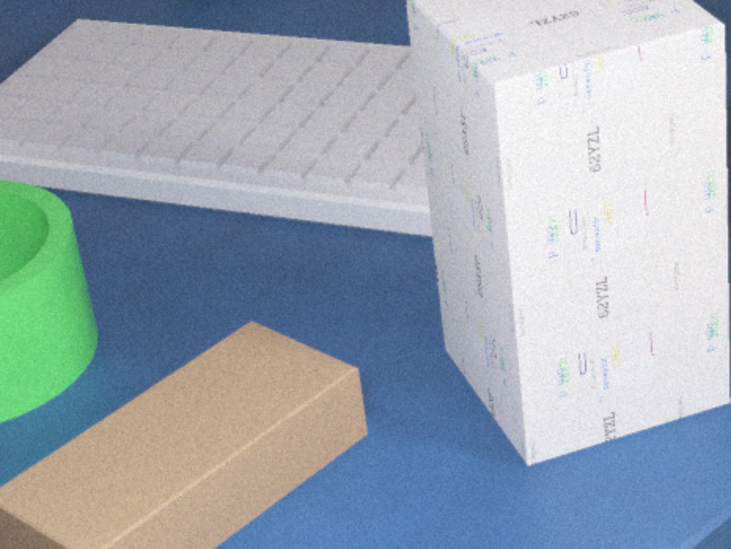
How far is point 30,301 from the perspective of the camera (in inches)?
25.20

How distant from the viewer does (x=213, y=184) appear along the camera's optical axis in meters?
0.75

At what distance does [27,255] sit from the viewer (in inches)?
27.73

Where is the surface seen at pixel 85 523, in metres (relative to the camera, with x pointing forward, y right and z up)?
(0.555, -0.083, -0.073)

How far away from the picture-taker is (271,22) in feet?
2.97

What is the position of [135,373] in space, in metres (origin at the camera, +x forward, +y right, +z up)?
(0.668, -0.081, -0.035)

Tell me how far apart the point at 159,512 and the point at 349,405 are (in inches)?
3.20

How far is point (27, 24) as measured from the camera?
93.9cm

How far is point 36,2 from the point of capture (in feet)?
3.15

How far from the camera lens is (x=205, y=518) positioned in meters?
0.57

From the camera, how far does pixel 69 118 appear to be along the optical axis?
80.6cm

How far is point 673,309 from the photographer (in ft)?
1.92

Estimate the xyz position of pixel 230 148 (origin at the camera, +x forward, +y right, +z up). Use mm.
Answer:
(767, -55, 51)
